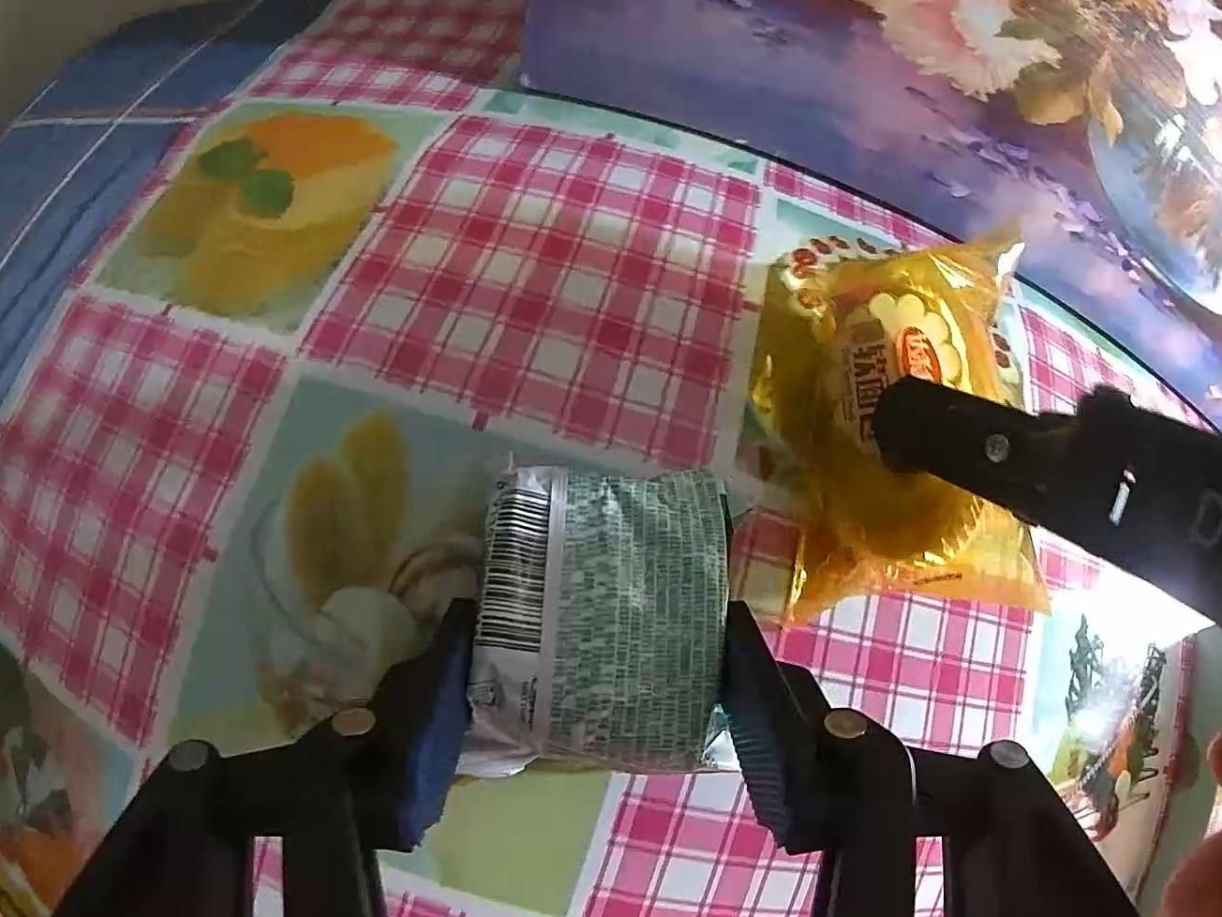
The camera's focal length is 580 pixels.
1. How wide is the green packet at (x=611, y=617) where the fingers would close on it? A rough figure will do. Write numbers in words.
five centimetres
2. closest to cam between the tablecloth at (x=545, y=251) and the green packet at (x=611, y=617)?
the green packet
3. how far the tablecloth at (x=545, y=251) from the green packet at (x=611, y=617)
A rough figure will do. Write numbers in words.
twelve centimetres
